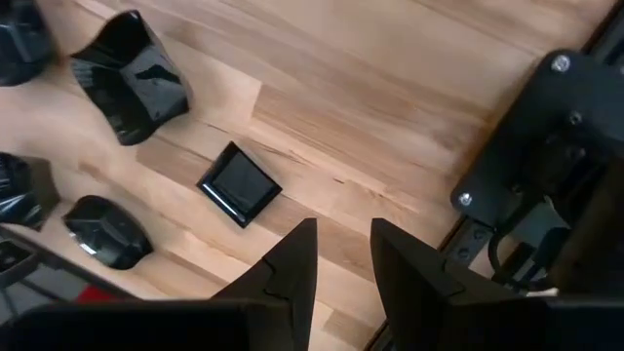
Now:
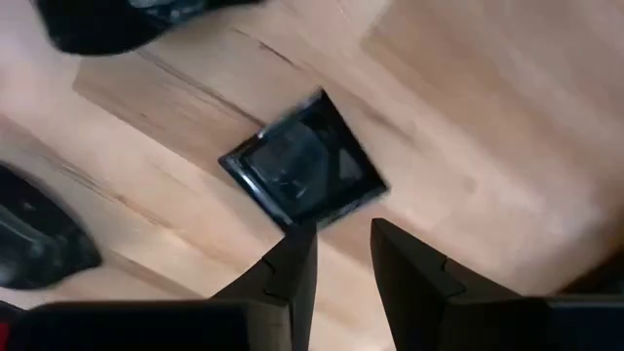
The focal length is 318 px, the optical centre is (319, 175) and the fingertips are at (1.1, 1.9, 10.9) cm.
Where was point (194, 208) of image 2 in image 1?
[197, 216]
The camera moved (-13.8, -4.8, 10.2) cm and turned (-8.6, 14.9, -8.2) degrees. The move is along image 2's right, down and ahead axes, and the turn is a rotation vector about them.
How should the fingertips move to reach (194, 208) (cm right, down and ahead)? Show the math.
Same point in image 1: (197, 216)
Lens distortion: small
Corrected for the turn = (197, 216) rotated by (8.6, -14.9, 8.2) degrees = (88, 144)
Disparity in x = 88 - 194 = -106 px
Pixels from centre = 88 - 319 = -231 px
Depth = (focal length × move right - pixels from centre × move ahead) / disparity = (318 × (-13.8) - (-231) × 10.2) / (-106) = (-4388.4 - (-2356.2)) / (-106) = -2032.2 / (-106) = 19.2 cm
Right of the camera = (x - centre x) × depth / focal length = (194 - 319) × 19.2 / 318 = -7.5 cm
Down from the camera = (y - centre y) × depth / focal length = (208 - 175) × 19.2 / 318 = 2.0 cm
From the fingertips = (right, down, depth) - fingertips = (-7.5, 2.0, 19.2) - (1.1, 1.9, 10.9) = (-8.6, 0.1, 8.3) cm
If I closed now, would that point be between the fingertips? no
